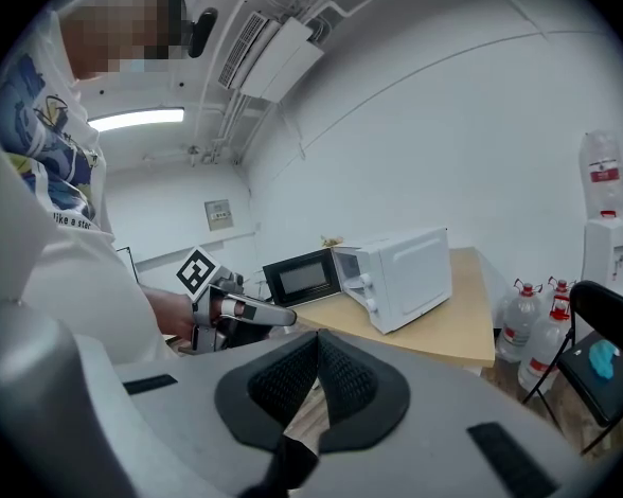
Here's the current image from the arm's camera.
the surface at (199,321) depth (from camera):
0.18 m.
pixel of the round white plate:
Not in view.
